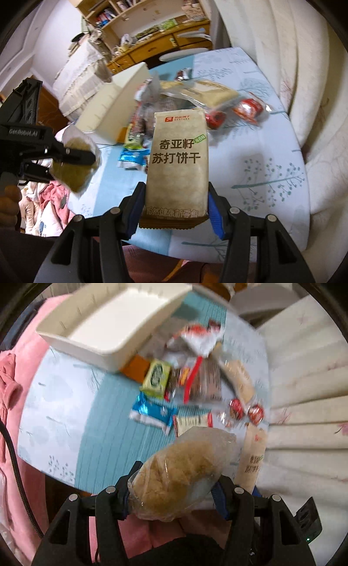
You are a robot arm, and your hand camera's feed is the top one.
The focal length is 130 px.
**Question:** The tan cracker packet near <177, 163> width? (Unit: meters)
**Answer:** Approximately 0.049 meters.

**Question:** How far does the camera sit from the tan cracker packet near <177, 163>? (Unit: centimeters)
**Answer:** Approximately 10.3 centimeters.

